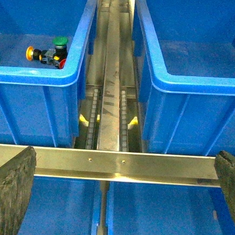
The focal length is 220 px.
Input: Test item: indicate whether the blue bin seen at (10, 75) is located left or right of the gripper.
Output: left
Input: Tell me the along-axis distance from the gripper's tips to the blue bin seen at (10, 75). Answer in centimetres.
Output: 16.0
